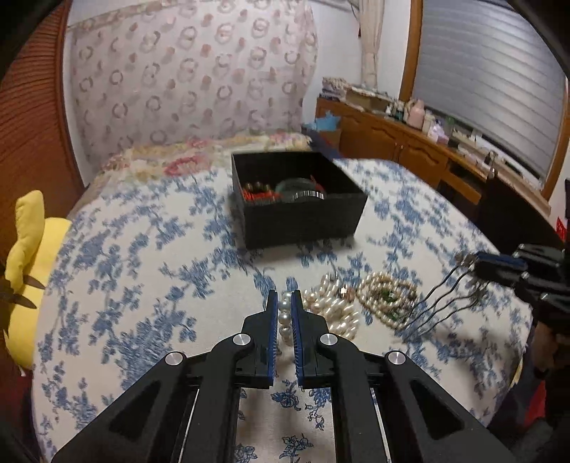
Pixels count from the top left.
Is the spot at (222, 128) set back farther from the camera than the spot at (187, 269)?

yes

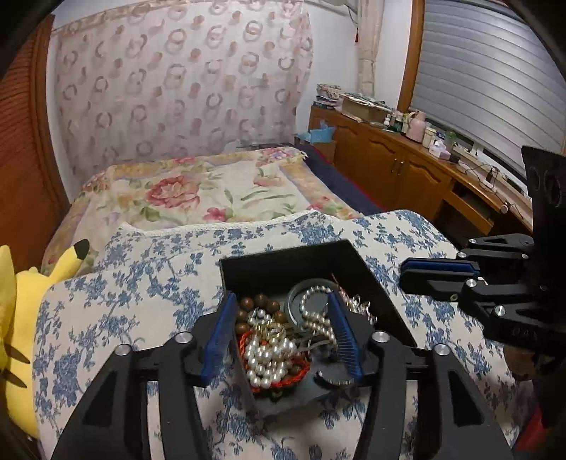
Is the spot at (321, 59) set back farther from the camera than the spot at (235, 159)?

yes

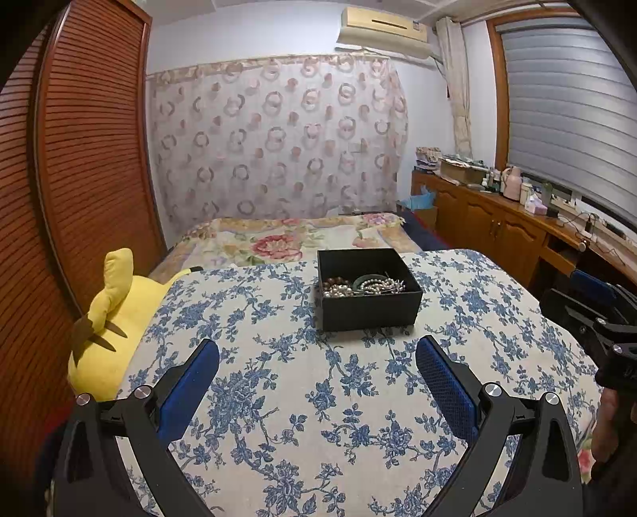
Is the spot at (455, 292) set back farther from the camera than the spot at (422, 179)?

no

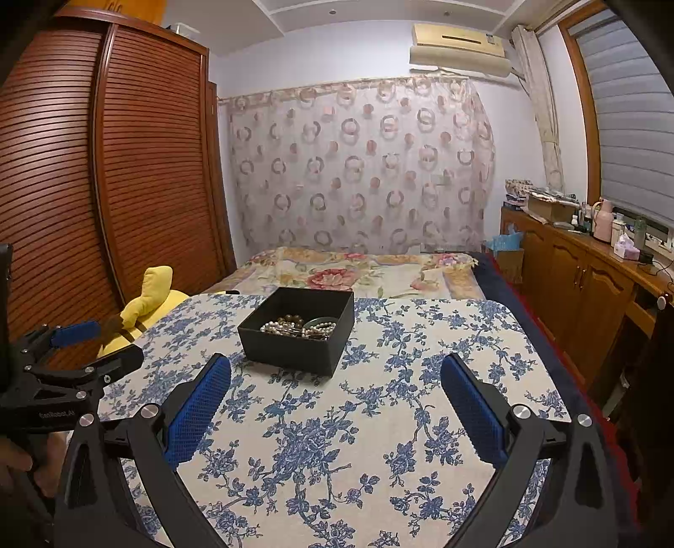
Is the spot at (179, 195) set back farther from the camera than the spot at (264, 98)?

no

